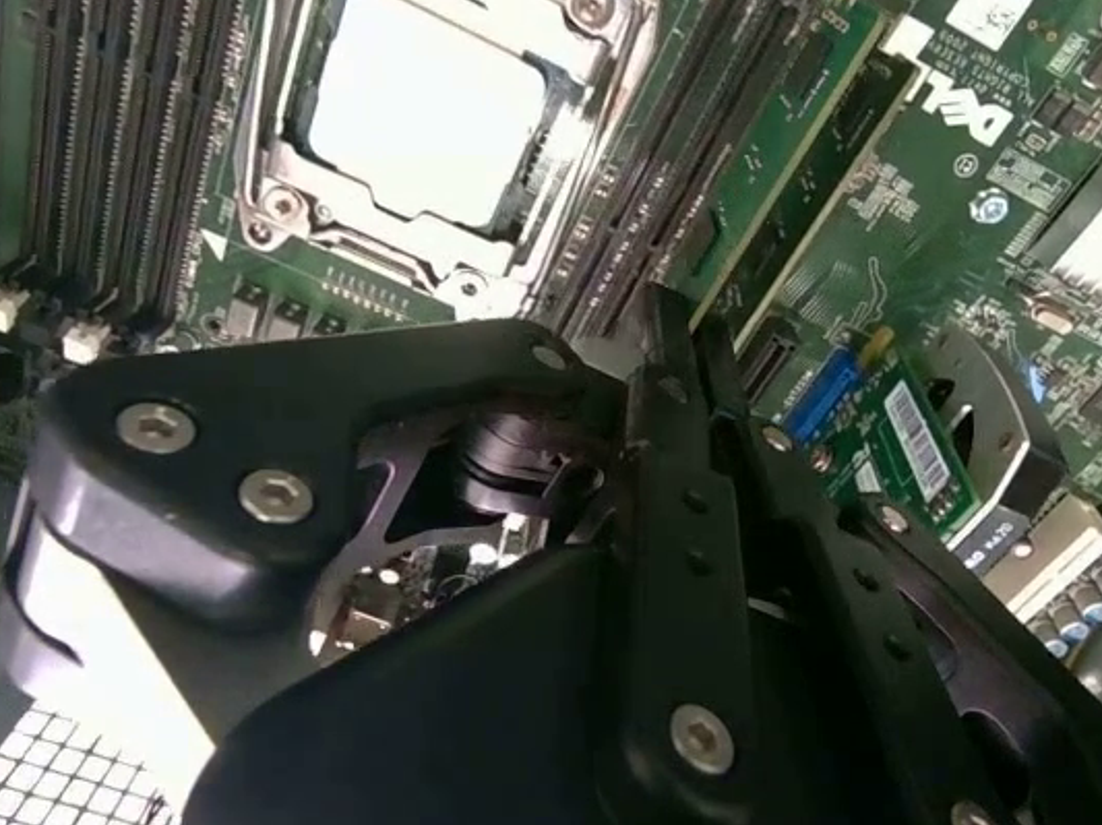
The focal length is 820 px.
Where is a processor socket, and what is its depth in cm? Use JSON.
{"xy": [449, 60], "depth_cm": 16.7}
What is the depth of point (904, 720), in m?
0.08
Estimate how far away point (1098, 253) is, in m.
0.17
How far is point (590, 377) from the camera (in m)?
0.13
